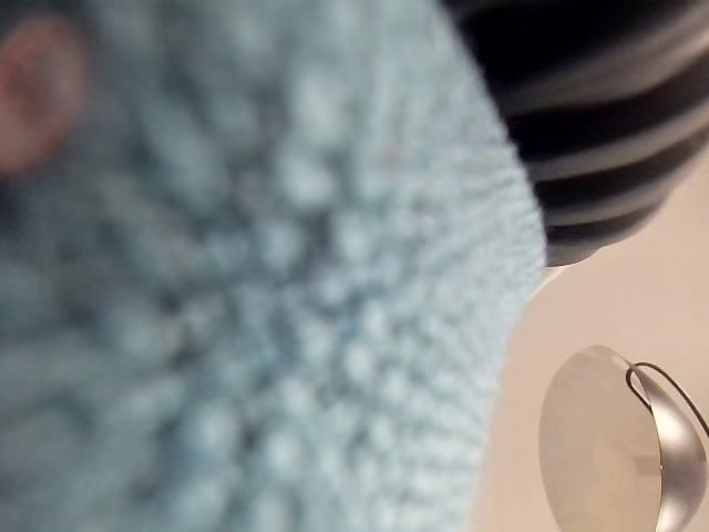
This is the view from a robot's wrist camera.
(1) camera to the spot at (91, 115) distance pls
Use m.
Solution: 0.036
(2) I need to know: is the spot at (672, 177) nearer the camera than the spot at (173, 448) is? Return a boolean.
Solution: false
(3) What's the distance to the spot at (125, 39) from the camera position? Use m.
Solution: 0.035
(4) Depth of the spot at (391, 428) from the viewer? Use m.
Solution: 0.044
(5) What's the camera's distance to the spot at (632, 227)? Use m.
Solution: 0.069
